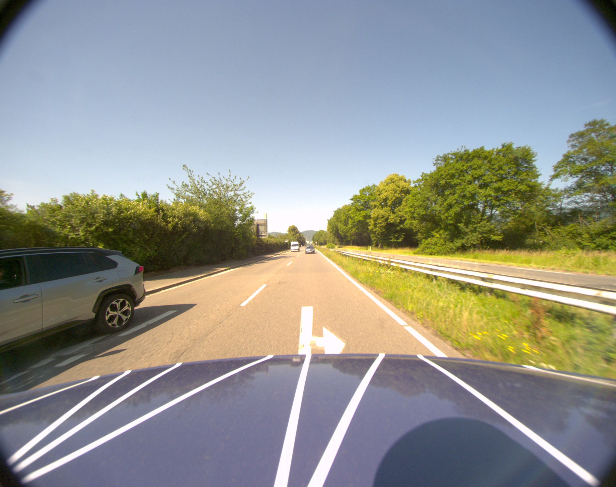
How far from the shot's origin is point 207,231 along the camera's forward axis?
16.3 metres

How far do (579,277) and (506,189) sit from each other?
1086 centimetres

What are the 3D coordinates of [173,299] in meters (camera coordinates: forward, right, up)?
(7.62, -4.79, -1.89)

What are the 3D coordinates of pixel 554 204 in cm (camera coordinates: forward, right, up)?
(1930, 2188, 365)

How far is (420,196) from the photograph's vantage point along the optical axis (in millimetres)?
32002

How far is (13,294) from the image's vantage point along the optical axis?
3.14 metres

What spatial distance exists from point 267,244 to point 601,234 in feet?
136

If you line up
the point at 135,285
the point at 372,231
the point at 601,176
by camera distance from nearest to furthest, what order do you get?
the point at 135,285
the point at 601,176
the point at 372,231

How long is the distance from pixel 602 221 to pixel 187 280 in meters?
38.3

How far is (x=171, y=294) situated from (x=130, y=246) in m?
4.07

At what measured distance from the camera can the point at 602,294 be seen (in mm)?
9005

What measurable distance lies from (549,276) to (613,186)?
14.0m

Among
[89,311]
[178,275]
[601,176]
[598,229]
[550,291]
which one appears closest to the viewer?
[89,311]

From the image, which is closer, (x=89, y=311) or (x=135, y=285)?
(x=89, y=311)

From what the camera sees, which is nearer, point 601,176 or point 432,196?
point 601,176

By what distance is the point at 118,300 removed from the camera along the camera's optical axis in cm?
459

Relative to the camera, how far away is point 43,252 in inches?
296

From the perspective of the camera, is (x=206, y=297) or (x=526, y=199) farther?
(x=526, y=199)

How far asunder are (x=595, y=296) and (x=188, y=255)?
2098cm

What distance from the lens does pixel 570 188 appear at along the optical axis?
21140mm

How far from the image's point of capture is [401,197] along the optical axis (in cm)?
4717

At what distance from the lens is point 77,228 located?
8.51 metres

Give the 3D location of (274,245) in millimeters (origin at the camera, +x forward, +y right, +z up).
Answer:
(48297, -7826, 3)
